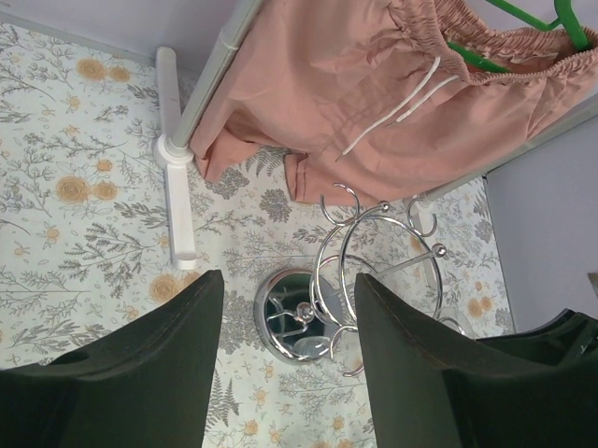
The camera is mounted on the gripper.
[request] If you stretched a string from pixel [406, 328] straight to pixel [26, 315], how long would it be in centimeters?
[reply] 51.5 cm
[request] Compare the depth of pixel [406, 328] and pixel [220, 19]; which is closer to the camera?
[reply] Pixel [406, 328]
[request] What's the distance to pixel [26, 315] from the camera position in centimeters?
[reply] 46.5 cm
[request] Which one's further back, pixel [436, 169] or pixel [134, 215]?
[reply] Pixel [436, 169]
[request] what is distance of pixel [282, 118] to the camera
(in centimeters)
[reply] 52.8 cm
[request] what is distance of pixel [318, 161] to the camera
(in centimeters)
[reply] 67.3 cm
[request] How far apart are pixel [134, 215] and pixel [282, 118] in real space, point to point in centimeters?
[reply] 24.8 cm
